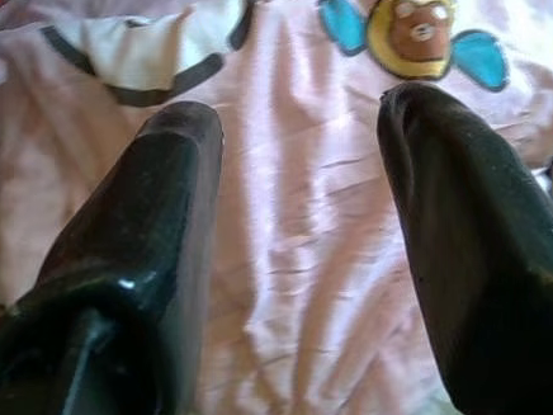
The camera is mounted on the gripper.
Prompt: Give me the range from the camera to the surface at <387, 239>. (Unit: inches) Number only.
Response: 12.1

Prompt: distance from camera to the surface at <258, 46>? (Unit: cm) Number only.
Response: 29.8

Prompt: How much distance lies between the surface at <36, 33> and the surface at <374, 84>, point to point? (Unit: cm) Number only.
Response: 22.0

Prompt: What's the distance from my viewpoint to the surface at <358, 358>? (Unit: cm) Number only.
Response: 29.5

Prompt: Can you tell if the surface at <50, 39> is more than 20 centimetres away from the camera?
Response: Yes.

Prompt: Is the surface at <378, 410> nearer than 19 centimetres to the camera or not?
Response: No.

